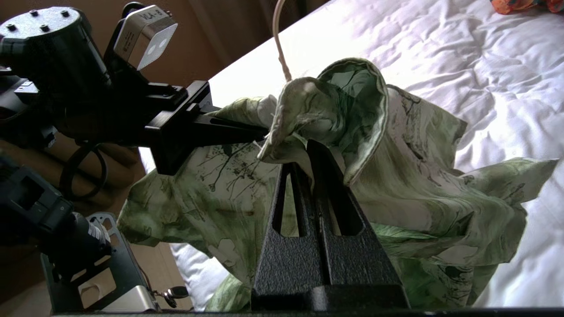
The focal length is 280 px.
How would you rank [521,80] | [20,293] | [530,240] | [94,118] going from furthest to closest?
[20,293], [521,80], [530,240], [94,118]

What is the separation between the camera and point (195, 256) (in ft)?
1.799

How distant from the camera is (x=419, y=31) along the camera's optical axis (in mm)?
688

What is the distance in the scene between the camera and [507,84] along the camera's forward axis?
0.565 meters

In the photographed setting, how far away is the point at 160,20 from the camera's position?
9.91 inches

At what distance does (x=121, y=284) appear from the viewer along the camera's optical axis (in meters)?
0.536

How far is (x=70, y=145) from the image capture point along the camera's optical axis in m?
1.178

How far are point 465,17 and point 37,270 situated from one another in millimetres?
1922

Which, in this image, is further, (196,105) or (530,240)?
(530,240)

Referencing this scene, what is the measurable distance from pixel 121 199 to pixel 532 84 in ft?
5.573

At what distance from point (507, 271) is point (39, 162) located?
1.442 meters

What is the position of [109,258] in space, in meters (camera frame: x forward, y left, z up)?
(0.573, 0.353, -0.200)

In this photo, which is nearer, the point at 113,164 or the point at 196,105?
the point at 196,105

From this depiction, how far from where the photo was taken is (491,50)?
2.018 feet

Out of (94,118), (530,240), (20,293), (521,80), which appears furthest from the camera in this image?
(20,293)

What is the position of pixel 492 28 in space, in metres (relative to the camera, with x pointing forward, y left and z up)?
(0.642, -0.479, 0.300)

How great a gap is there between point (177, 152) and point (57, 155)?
3.960ft

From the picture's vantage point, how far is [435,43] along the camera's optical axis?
655 mm

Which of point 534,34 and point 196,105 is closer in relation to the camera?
point 196,105

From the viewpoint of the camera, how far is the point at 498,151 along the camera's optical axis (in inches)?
19.70

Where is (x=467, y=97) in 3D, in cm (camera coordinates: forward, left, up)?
(56.5, -37.0, 12.5)

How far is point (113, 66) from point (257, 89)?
478 millimetres

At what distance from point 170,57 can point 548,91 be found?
1.464 m
